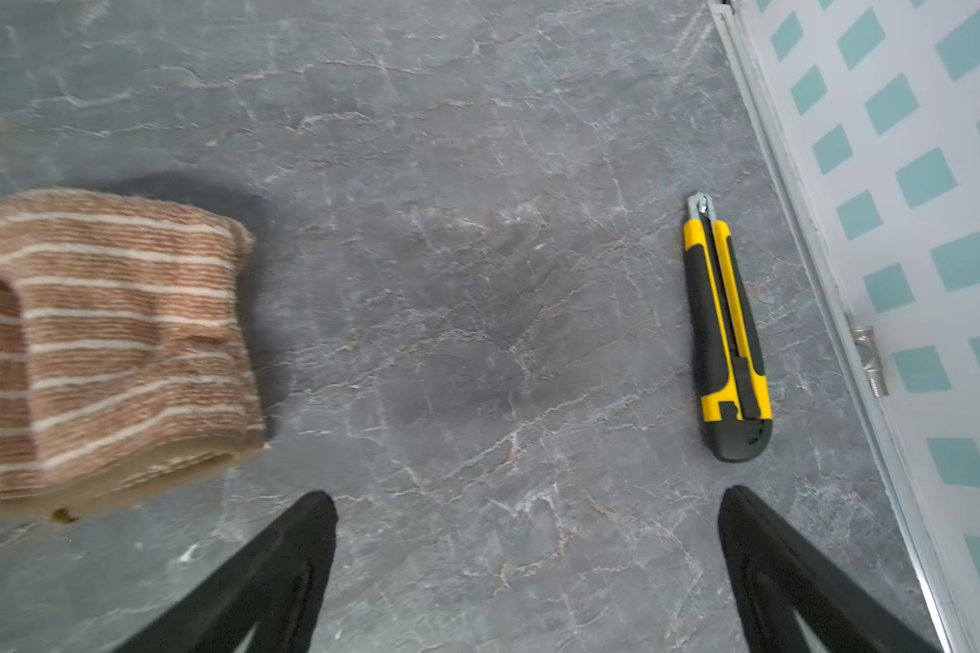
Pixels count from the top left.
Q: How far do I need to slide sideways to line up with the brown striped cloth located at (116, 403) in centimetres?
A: Left 16.2 cm
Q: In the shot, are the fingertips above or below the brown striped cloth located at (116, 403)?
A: Below
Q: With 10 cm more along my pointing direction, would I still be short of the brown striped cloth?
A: Nope
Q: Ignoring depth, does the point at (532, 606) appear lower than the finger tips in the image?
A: Yep
